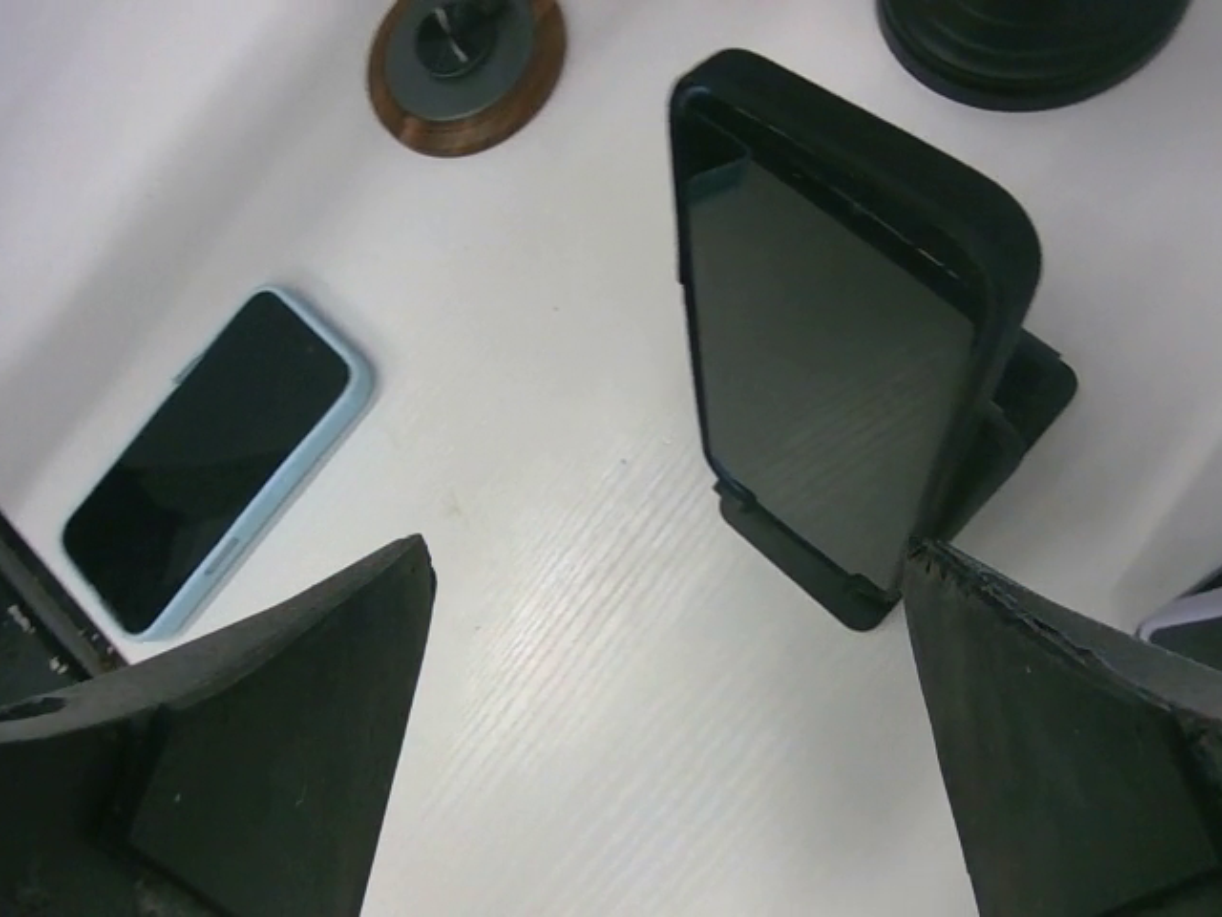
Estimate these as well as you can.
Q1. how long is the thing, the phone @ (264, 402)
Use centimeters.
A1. 14.8

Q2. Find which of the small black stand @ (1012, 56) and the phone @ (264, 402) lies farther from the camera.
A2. phone

